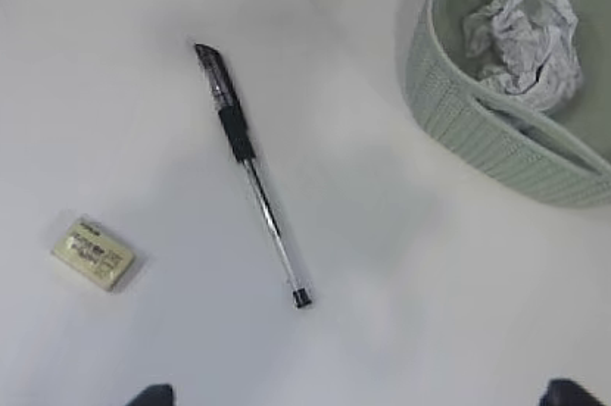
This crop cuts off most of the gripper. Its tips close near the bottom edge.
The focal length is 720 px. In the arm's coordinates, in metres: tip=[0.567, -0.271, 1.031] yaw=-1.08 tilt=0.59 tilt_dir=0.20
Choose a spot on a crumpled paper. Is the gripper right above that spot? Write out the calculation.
Crumpled paper: at (524, 37)
Where the gripper would land: (254, 369)
Gap right in the image ≈ 0.138 m
Gap up in the image ≈ 0.173 m
Image right, in the arm's axes = (cos(yaw), sin(yaw)) = (cos(-1.08), sin(-1.08)) = (0.471, -0.882)
Image up, in the arm's axes = (-sin(yaw), cos(yaw)) = (0.882, 0.471)
Move = gap right × image right + gap up × image up = 0.138 × (0.471, -0.882) + 0.173 × (0.882, 0.471) = (0.218, -0.040) m
Goal = tip + move = (0.567, -0.271) + (0.218, -0.040) = (0.785, -0.311) m
Distance to move = √(0.218² + (-0.040)²) = 0.222 m
Lined up (within 0.02 m)? 0.222 ≥ 0.02, so no
